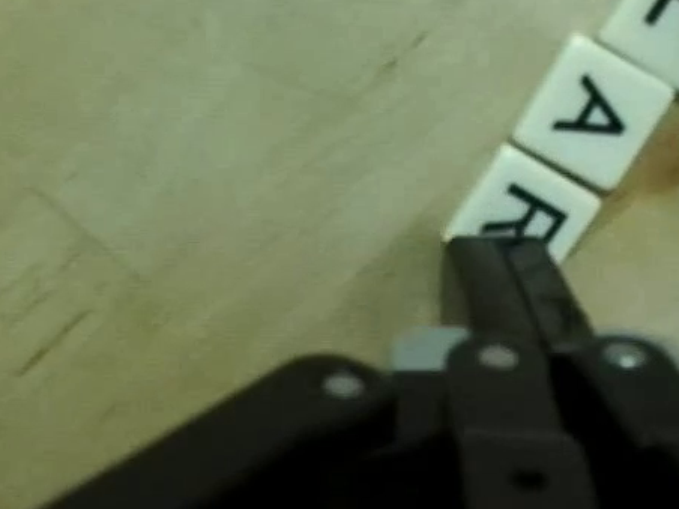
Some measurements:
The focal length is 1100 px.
Question: Check which of the spot at pixel 89,126 and the spot at pixel 442,367 is farther from the camera.
Options: the spot at pixel 89,126 | the spot at pixel 442,367
Answer: the spot at pixel 89,126

Question: At what distance from the camera does the spot at pixel 280,249 appear?
Options: 282 mm | 453 mm | 175 mm
Answer: 175 mm

Question: The spot at pixel 280,249 from the spot at pixel 193,132, distance?
Options: 24 mm | 36 mm
Answer: 24 mm

Question: The spot at pixel 430,388 — depth?
Options: 131 mm | 39 mm | 58 mm | 88 mm
Answer: 131 mm

